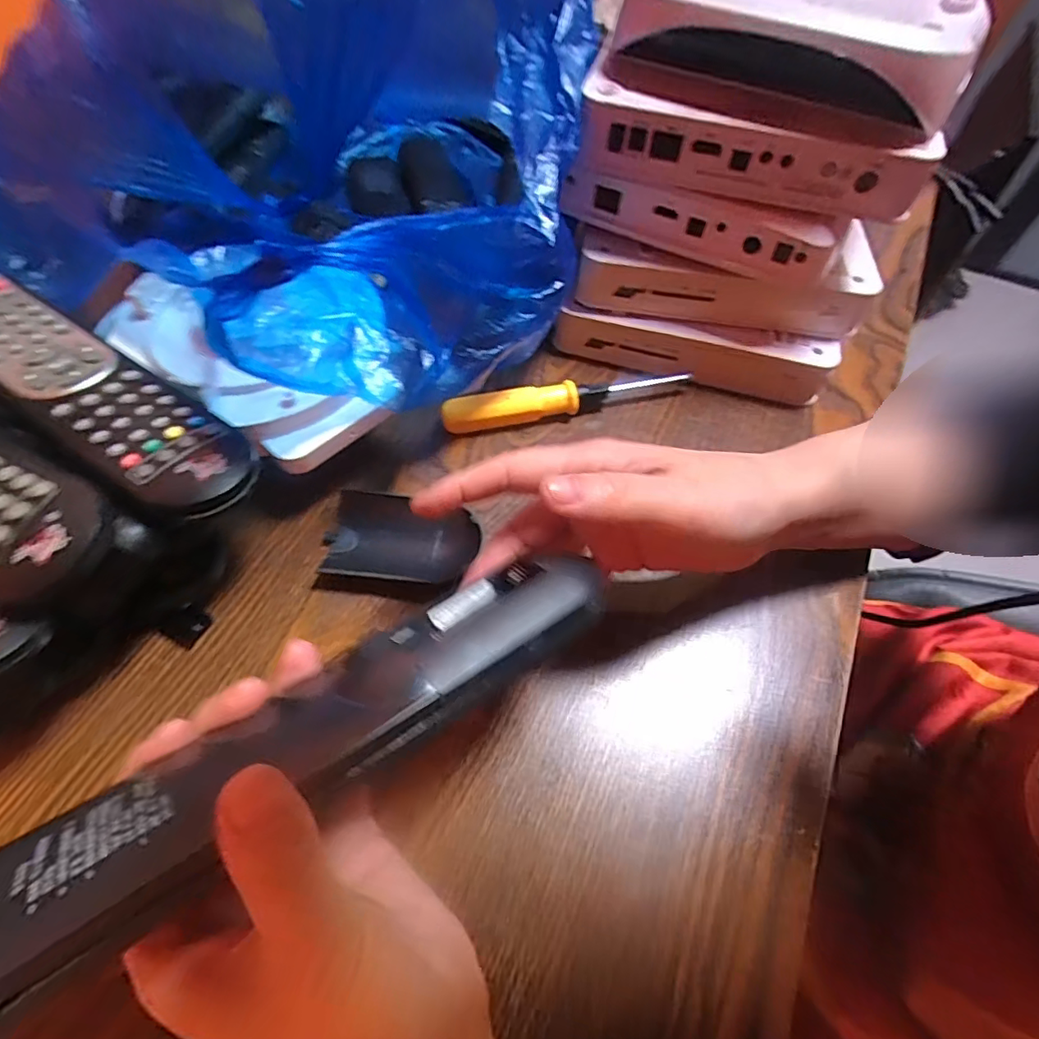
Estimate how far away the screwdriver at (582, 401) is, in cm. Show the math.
Opposite edges: (442, 420), (692, 377)
Real size parallel to the image plane ≈ 15.7 cm
Apparent size = √((692 - 442)² + (420 - 377)²) = 254 px
Focal length ≈ 550 px
Depth = focal length · real size / apparent size = 550 · 15.7 / 254 = 34.0 cm
